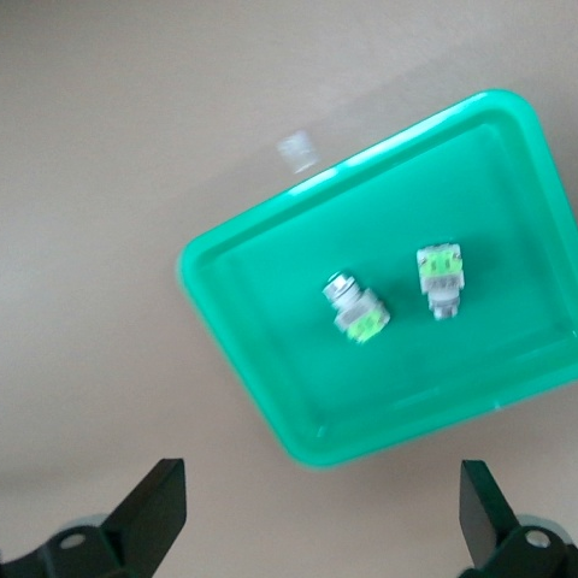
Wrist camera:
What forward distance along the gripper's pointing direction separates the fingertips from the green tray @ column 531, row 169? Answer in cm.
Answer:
Roughly 21.6 centimeters ahead of the tips.
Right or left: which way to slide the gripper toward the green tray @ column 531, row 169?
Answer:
Right, as far as I can tell.
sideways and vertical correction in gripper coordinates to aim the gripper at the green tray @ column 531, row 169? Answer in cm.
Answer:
Go 15.0 centimeters to the right and 14.3 centimeters up.
